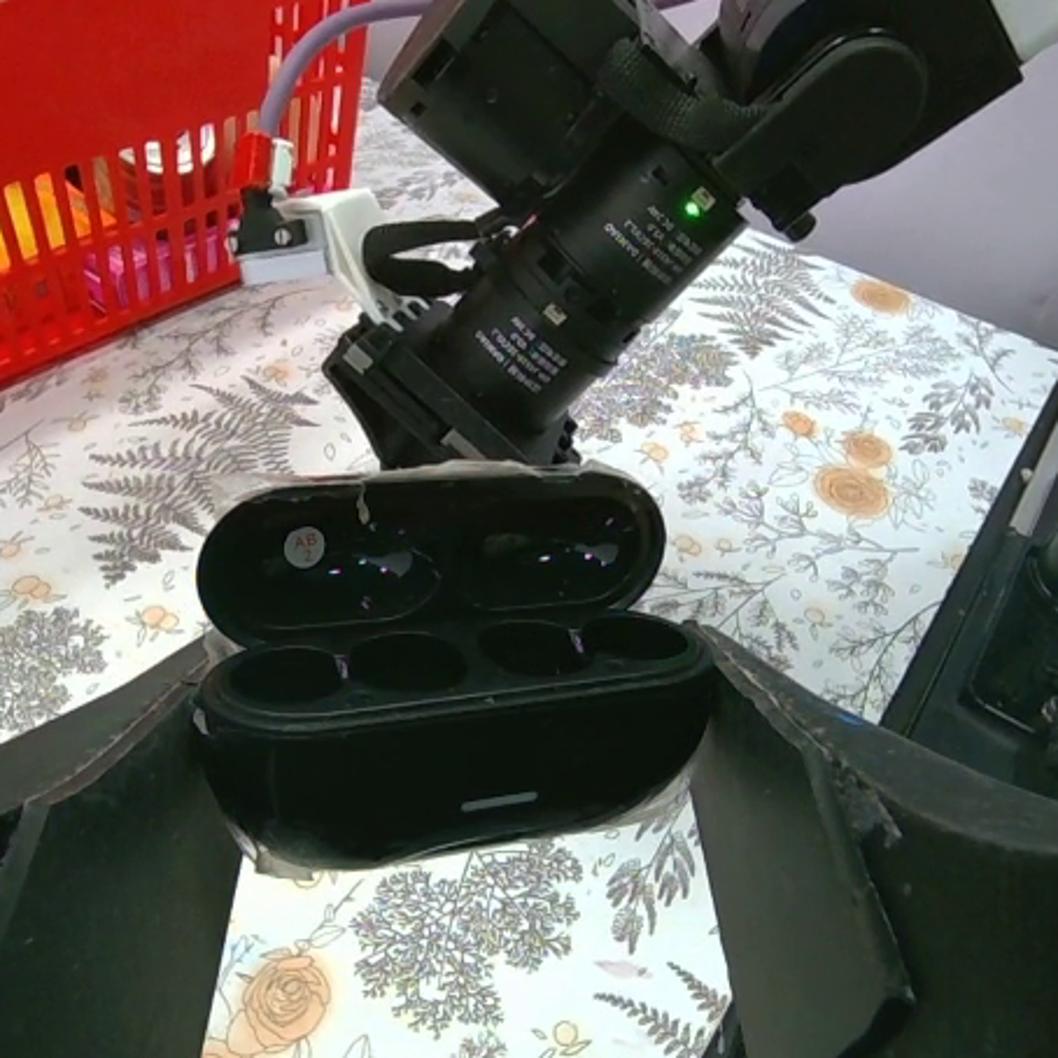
What depth does the camera see the black oval charging case @ column 446, row 686 at? Tell me briefly. Close to 114 millimeters.
Width across the black oval charging case @ column 446, row 686, please. Tell me briefly. Maybe 62 millimeters.
